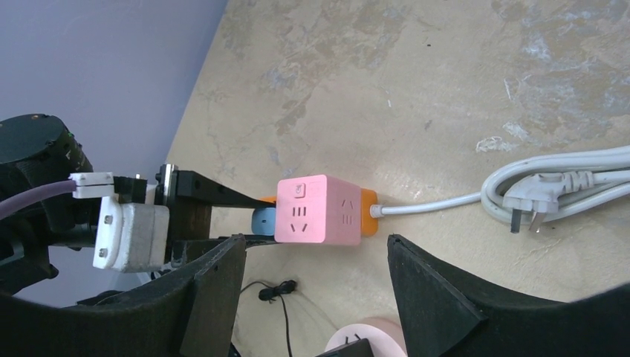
Someone behind the camera is looking at the white plug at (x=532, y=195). Which way should they turn their head to see the blue block at (x=263, y=217), left or right? Format: JSON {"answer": "left"}
Going left to right through the image, is the white plug the first of the white plug and the pink cube socket you would count? Format: JSON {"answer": "no"}
If you set aside whichever of the blue block at (x=263, y=217) and the white plug is farther from the camera, is the blue block at (x=263, y=217) what remains? Format: JSON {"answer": "no"}
